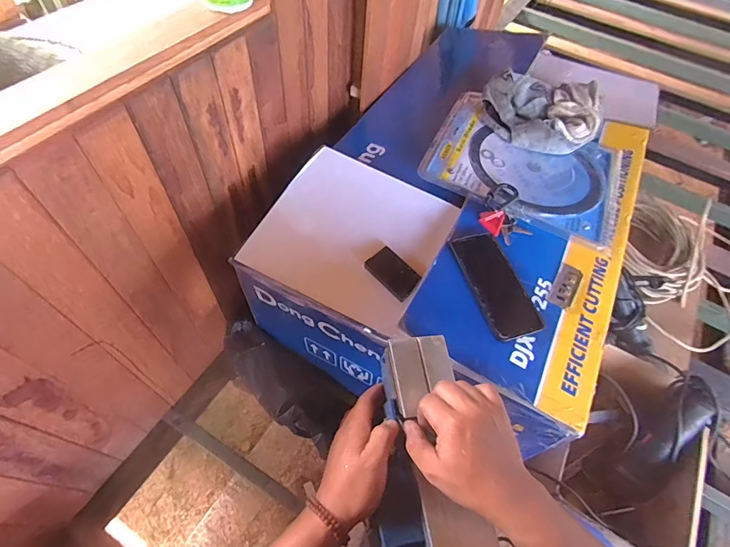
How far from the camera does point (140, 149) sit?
0.496 meters

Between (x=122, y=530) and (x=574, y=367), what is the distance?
1.672 metres

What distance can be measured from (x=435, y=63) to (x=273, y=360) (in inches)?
37.93

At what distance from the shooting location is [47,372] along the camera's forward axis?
1.757 feet

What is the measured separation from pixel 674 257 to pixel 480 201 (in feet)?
3.040

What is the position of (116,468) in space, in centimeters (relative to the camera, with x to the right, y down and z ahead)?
(-49.9, 39.2, 80.1)

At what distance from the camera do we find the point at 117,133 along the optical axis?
460 mm

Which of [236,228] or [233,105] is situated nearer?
[233,105]

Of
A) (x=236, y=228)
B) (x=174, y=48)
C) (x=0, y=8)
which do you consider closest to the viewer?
(x=174, y=48)

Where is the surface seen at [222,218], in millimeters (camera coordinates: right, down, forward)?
(-252, -97, 703)

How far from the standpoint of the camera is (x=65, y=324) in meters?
0.526

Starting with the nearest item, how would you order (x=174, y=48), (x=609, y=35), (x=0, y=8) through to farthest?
(x=174, y=48), (x=0, y=8), (x=609, y=35)

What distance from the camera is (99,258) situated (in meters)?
0.520

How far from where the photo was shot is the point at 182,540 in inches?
56.76

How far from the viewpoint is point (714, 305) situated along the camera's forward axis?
3.805ft

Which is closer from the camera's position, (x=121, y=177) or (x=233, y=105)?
(x=121, y=177)

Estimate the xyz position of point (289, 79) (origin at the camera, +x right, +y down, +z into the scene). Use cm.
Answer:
(-13.0, -33.3, 68.4)

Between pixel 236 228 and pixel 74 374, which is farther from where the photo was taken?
pixel 236 228

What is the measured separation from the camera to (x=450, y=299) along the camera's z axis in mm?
551

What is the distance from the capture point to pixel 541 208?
2.179ft

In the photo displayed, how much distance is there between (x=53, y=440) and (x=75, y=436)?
0.039 m

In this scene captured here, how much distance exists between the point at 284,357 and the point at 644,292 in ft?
3.188

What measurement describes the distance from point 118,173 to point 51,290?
0.164 metres
